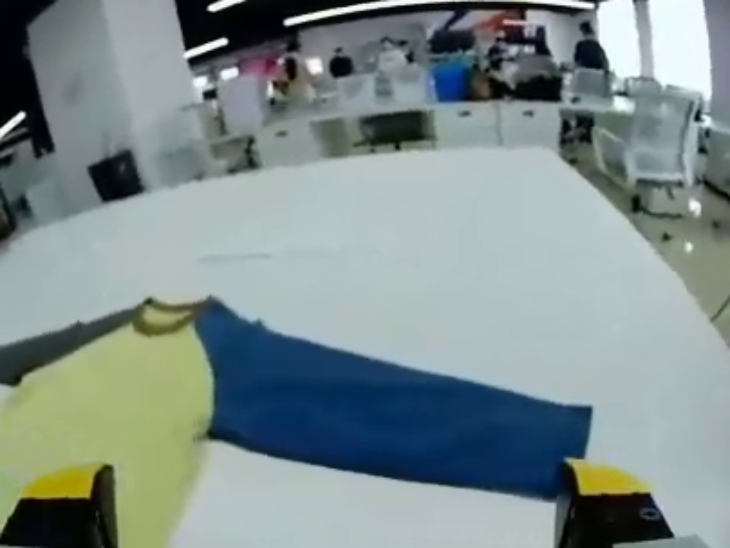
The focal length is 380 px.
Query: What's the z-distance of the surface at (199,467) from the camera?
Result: About 10.3 in from the camera.
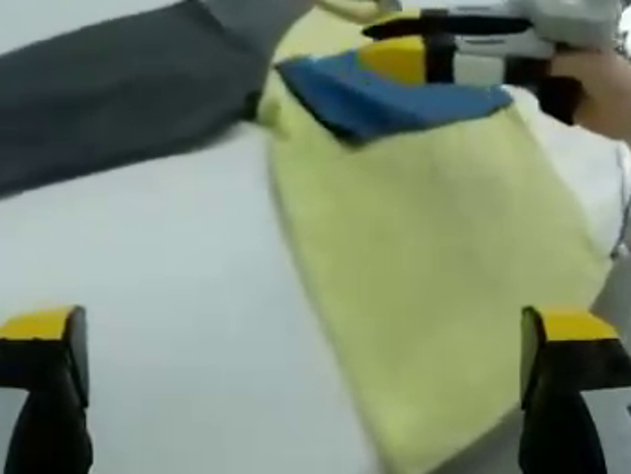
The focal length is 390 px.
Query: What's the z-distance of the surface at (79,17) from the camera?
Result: About 8.5 in from the camera.
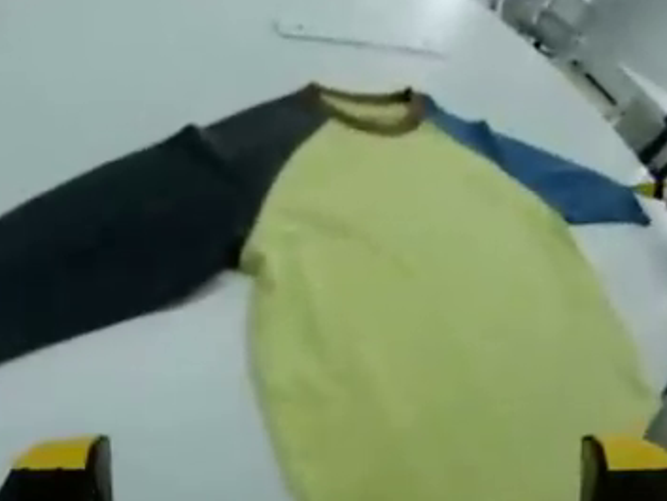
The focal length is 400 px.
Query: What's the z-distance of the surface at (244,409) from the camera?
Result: About 8.1 in from the camera.
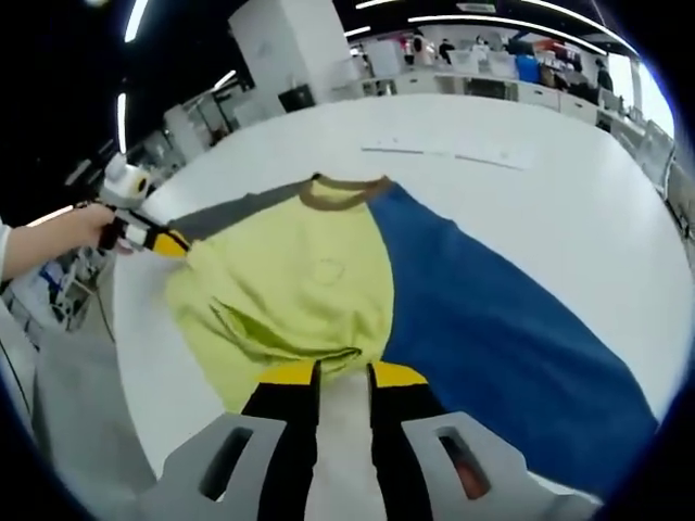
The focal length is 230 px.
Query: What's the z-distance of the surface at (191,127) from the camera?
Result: About 174.4 in from the camera.
